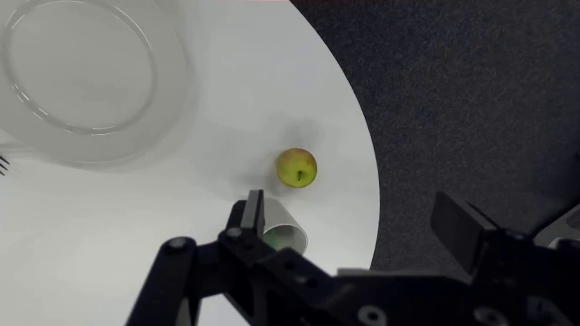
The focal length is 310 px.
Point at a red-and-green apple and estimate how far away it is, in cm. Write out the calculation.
Position in the image: (297, 168)
Edges: (275, 168), (317, 168)
Size in pixels = 317 − 275 = 42 px
Real size ≈ 7.1 cm
Distance from the camera = focal length × real size / size in pixels = 310 × 7.1 / 42 = 52.4 cm
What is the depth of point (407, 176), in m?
1.574
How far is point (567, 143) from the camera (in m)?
1.774
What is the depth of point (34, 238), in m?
0.489
